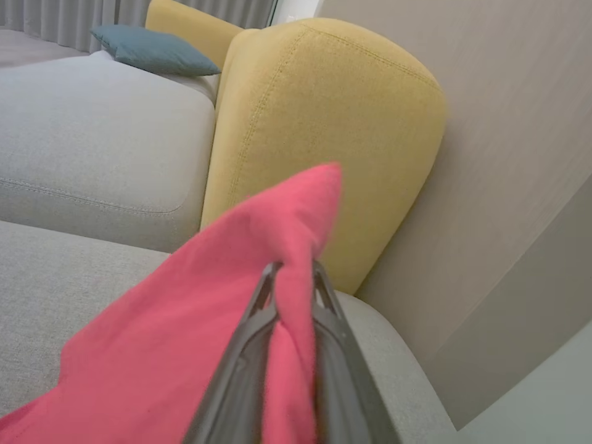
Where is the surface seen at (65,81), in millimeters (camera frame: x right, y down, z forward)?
(-585, -357, 768)

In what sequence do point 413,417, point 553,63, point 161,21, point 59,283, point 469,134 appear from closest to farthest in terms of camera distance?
point 59,283, point 413,417, point 553,63, point 469,134, point 161,21

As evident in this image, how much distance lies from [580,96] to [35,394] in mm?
546

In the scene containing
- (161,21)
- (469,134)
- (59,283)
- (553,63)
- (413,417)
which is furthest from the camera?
(161,21)

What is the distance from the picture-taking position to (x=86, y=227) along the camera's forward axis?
1.465 feet

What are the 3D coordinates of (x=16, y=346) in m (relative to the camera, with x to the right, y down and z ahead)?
(-0.191, 0.084, 0.190)

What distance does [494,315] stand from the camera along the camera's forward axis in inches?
14.86

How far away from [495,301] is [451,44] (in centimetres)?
44.0

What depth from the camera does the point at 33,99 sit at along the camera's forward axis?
59.7 cm

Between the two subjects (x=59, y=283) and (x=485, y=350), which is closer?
(x=59, y=283)

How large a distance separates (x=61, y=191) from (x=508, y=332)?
2.140 feet

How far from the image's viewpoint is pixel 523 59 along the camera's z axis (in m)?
0.403

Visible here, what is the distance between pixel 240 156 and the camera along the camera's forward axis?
41.9 centimetres

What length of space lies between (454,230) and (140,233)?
47.7 centimetres

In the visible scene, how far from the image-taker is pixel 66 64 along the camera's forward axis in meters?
0.930

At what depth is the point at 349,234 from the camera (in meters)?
0.488

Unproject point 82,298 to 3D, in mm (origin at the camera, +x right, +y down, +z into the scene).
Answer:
(-182, 65, 247)

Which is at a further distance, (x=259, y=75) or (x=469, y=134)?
(x=469, y=134)

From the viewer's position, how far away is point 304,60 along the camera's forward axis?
1.237 feet

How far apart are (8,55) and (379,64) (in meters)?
2.818

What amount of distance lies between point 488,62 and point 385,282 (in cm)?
36.8

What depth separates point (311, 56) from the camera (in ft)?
1.236

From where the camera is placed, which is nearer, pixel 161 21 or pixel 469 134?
pixel 469 134
